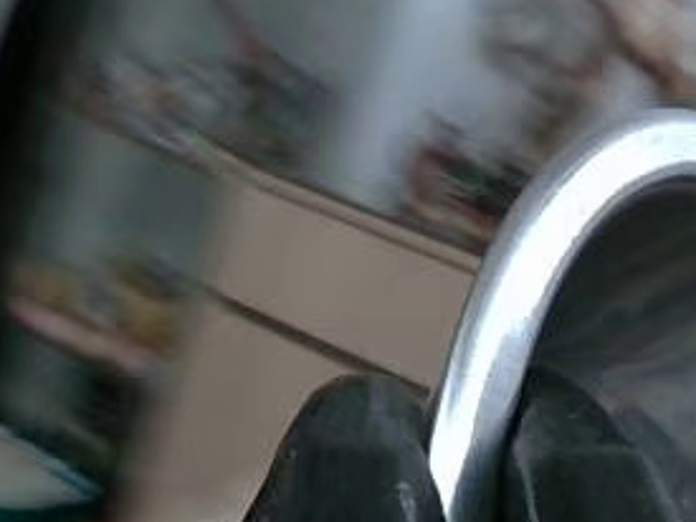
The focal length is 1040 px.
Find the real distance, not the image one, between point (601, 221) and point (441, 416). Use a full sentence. The 3D distance between point (601, 221) and point (441, 416) comes to 0.031 m.
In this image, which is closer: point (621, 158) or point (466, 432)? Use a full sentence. Looking at point (621, 158) and point (466, 432), the camera sits closer to point (466, 432).
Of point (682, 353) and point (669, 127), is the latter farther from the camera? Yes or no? No.
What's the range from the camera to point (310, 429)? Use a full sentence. The distance between the camera and point (310, 429) comes out to 0.075 m.
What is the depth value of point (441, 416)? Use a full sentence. The picture puts point (441, 416) at a depth of 0.082 m.
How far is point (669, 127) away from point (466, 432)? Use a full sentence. The distance separating point (669, 127) and point (466, 432) is roughly 0.052 m.
